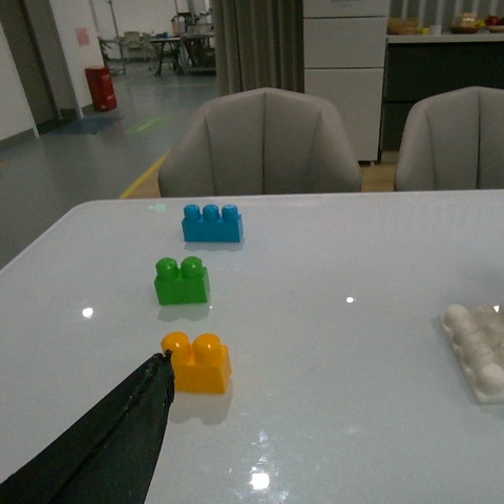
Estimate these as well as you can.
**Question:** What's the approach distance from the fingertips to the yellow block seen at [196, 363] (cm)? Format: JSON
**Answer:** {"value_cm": 22.2}

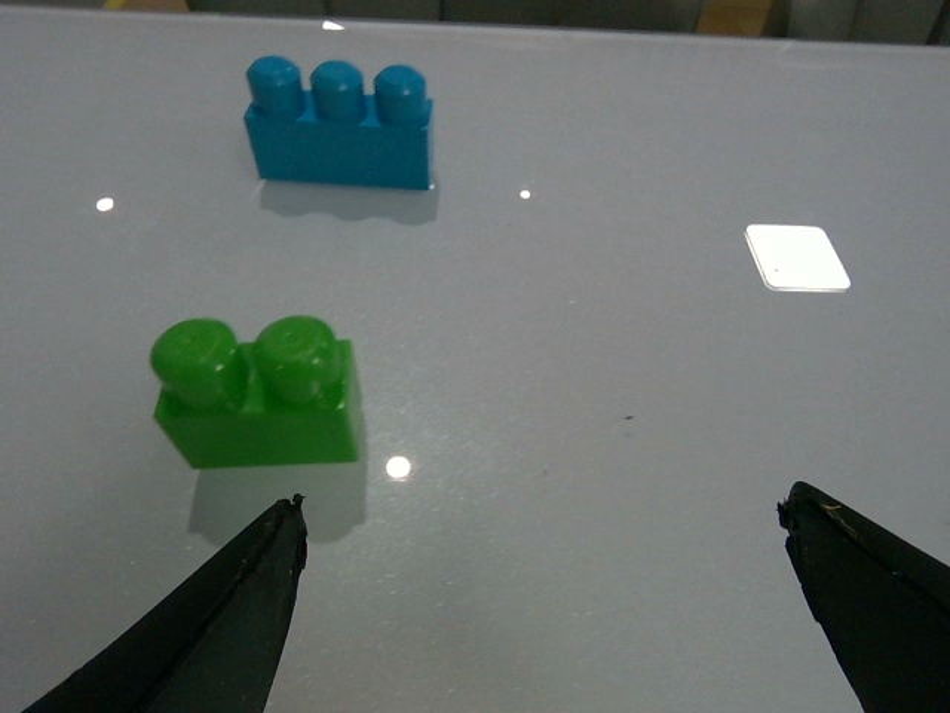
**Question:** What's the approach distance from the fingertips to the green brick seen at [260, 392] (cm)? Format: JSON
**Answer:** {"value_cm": 9.0}

